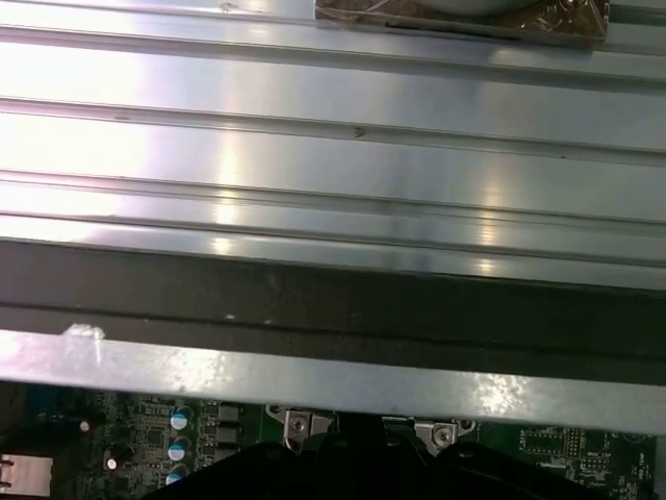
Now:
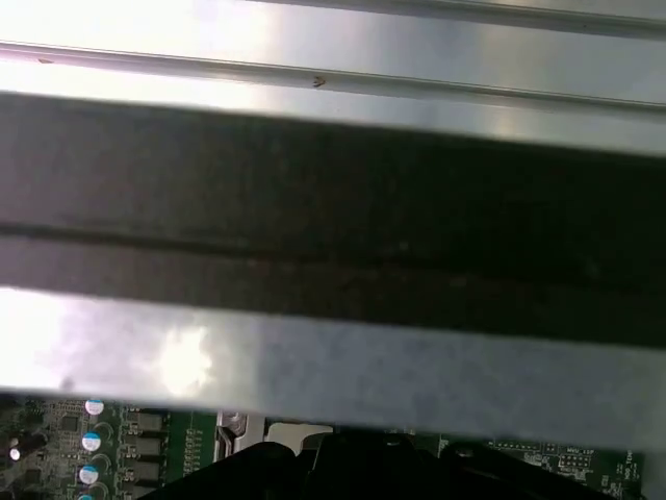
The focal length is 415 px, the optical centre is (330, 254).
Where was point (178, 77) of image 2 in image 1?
[238, 130]
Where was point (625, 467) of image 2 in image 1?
[639, 468]
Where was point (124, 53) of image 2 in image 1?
[191, 110]
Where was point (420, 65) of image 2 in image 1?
[450, 118]
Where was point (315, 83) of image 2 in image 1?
[358, 134]
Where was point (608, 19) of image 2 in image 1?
[610, 78]
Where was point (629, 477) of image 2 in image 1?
[642, 477]
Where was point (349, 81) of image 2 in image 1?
[387, 132]
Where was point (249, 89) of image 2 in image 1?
[300, 139]
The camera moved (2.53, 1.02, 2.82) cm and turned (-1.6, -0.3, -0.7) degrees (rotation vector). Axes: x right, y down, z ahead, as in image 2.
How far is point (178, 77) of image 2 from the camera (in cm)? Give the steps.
In image 1: (238, 130)
Lens distortion: small
Corrected for the turn = (238, 130) rotated by (1.6, 0.3, 0.7) degrees = (241, 116)
Shift in x = 241 - 178 = 63 px
Pixels from centre = 241 - 330 = -89 px
Depth = (focal length · move right - pixels from centre · move ahead) / shift = (415 · 2.53 - (-89) · 2.82) / 63 = (1049.95 - (-250.98)) / 63 = 1300.93 / 63 = 20.6 cm
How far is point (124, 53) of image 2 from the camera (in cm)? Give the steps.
In image 1: (191, 110)
Lens distortion: small
Corrected for the turn = (191, 110) rotated by (1.6, 0.3, 0.7) degrees = (194, 95)
Shift in x = 194 - 124 = 70 px
Pixels from centre = 194 - 330 = -136 px
Depth = (focal length · move right - pixels from centre · move ahead) / shift = (415 · 2.53 - (-136) · 2.82) / 70 = (1049.95 - (-383.52)) / 70 = 1433.47 / 70 = 20.5 cm
